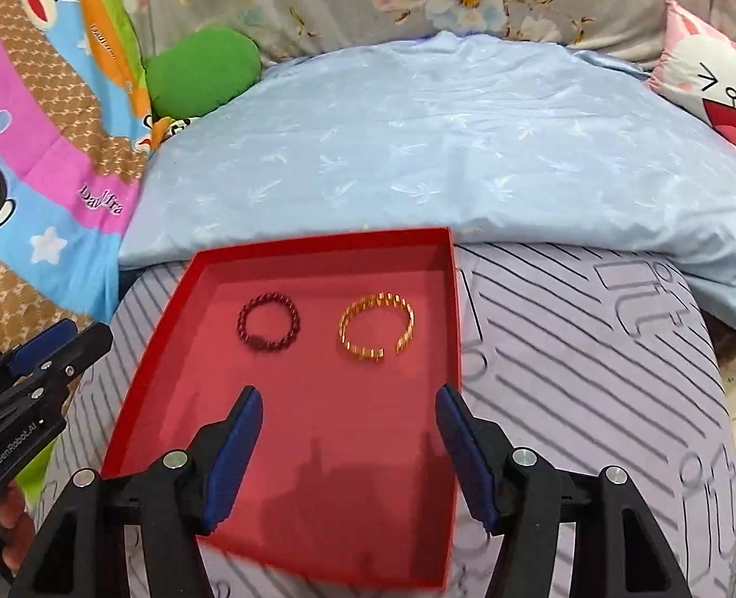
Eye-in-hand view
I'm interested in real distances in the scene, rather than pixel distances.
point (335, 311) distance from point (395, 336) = 6 centimetres.
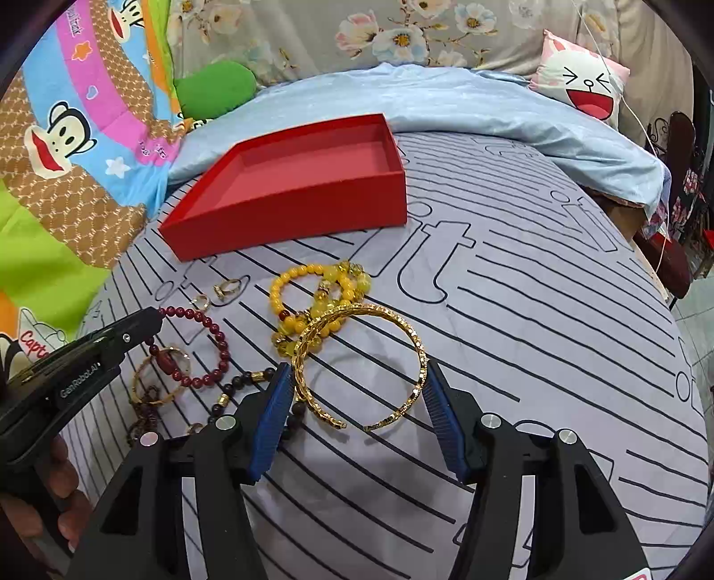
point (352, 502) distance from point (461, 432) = 8 centimetres.
